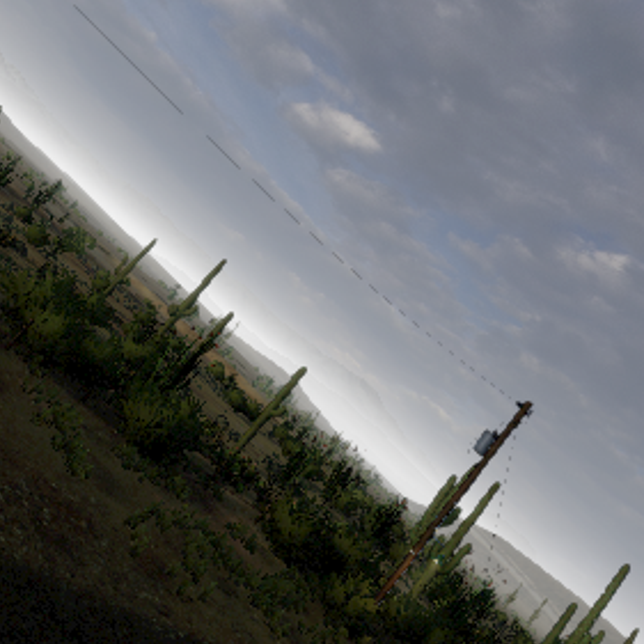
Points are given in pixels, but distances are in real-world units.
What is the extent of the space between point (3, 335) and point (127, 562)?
7187mm

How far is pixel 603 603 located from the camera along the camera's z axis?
150 feet

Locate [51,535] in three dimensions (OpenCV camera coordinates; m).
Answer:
(-4.00, 3.07, 11.30)

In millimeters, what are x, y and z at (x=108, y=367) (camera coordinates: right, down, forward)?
(-5811, 1138, 20208)

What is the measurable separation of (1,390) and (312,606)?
10452mm

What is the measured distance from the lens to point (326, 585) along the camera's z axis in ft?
69.3

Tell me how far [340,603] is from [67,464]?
924cm

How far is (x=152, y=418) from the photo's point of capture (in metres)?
18.7

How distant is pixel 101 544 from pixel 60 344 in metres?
6.33

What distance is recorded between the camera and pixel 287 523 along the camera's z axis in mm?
21370

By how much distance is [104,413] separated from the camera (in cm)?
2018

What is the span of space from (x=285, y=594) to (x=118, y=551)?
25.2 ft

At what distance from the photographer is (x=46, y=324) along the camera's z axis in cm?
1749

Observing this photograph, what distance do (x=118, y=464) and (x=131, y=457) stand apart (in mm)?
427

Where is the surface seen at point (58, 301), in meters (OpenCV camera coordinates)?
(-7.08, -0.64, 19.63)

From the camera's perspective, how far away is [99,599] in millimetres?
10659

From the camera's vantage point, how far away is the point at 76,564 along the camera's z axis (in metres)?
11.1

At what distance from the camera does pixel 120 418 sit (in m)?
21.0
